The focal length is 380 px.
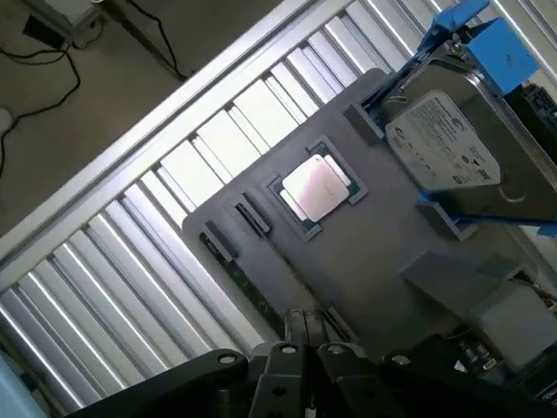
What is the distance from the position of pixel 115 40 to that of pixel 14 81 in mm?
346

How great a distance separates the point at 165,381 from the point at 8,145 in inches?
54.17

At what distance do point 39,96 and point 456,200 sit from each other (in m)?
1.298

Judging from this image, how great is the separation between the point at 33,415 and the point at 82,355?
53mm

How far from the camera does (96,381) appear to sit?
12.78 inches

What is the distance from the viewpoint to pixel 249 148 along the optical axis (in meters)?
0.313

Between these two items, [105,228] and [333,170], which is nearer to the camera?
[333,170]

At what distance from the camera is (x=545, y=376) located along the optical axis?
11.73 inches

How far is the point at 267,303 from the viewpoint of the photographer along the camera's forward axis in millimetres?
310

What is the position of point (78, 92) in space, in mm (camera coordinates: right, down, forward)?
(-621, -360, 1154)

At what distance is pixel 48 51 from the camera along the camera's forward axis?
1.153m

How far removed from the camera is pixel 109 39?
1145 mm

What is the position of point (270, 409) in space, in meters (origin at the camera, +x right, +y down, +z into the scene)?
(-0.002, 0.041, 0.077)

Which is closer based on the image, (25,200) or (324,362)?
(324,362)

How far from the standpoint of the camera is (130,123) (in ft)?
3.769

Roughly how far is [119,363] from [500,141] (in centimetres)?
32.6

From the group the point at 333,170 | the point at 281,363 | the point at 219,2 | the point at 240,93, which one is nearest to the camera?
the point at 281,363

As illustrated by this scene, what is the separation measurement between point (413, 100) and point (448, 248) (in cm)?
14.6

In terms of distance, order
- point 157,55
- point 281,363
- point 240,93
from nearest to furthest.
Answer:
point 281,363 < point 240,93 < point 157,55

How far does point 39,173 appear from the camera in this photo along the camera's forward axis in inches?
45.79

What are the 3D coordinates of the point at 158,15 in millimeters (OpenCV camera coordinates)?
(-360, -582, 1121)

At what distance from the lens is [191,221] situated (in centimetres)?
31.1

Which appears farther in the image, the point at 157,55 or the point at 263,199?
the point at 157,55
